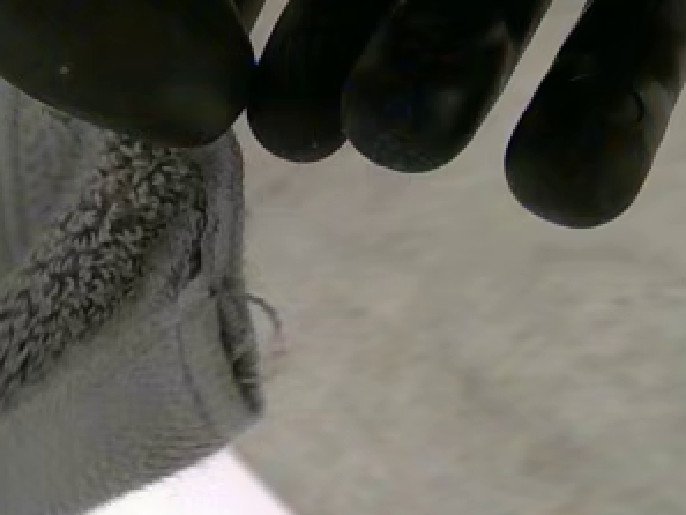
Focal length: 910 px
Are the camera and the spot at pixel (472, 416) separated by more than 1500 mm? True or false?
False
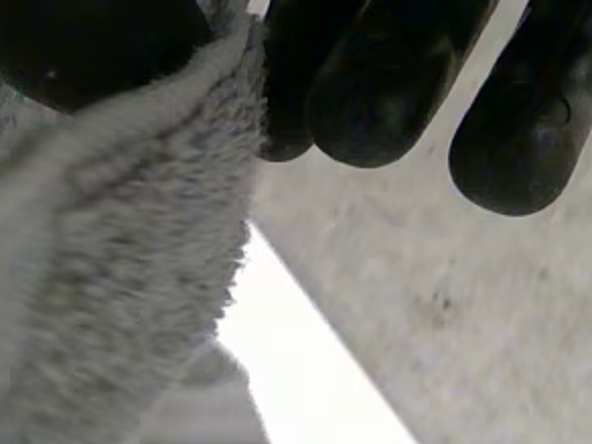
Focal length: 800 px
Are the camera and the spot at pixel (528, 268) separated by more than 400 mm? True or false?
True
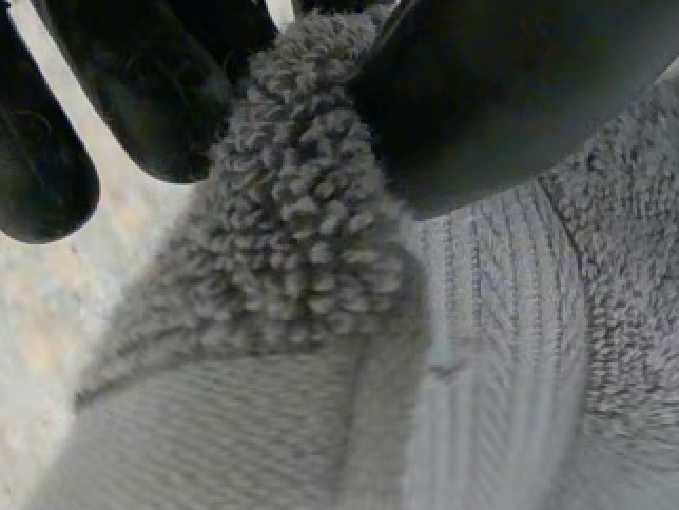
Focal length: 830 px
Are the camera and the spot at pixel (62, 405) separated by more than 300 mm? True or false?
True
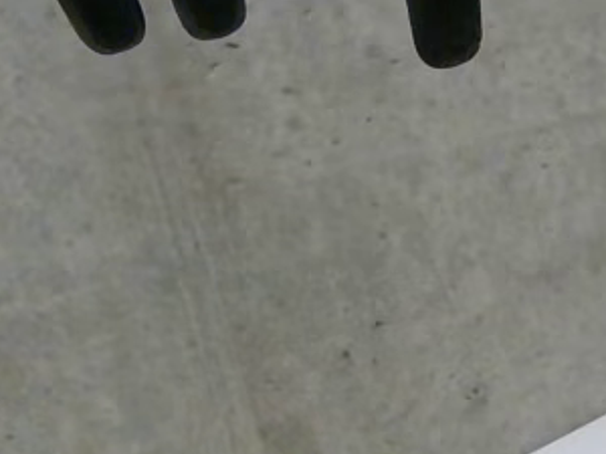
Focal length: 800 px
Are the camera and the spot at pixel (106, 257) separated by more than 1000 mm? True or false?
False
